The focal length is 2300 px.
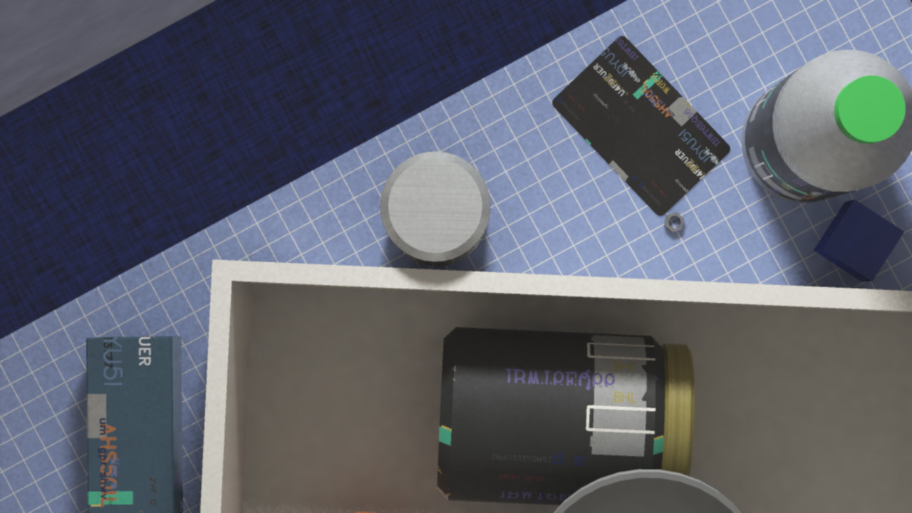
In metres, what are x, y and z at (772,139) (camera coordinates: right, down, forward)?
(0.154, -0.057, 1.119)

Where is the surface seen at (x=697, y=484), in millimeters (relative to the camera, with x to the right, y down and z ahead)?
(115, 109, 1096)

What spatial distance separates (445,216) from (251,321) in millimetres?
175

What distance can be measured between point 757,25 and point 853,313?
0.536 feet

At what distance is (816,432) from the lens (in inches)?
48.40

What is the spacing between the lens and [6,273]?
211.1 centimetres

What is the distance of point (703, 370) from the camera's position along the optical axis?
1.23 metres

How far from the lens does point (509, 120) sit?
4.055ft

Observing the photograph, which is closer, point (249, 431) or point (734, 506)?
point (734, 506)

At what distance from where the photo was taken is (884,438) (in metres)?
1.23

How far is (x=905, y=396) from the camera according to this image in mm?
1230

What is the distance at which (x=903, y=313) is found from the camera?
4.038 ft

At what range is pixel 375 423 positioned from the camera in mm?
1230

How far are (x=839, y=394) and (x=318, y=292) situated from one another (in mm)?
284

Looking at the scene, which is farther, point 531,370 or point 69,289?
point 69,289

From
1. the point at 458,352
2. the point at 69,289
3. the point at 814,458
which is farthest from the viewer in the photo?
the point at 69,289

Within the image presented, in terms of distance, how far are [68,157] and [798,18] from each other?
1.03 metres
